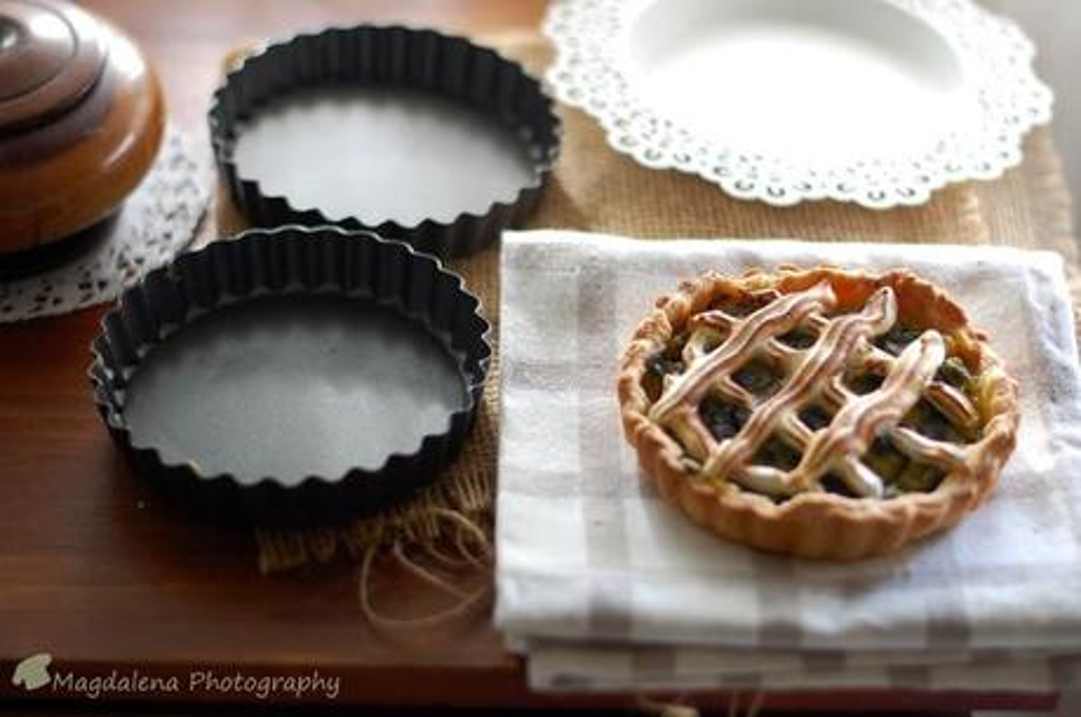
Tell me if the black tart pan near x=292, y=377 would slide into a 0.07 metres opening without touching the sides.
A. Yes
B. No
B
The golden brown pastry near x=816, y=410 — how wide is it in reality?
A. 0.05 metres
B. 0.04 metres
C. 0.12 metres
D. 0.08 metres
C
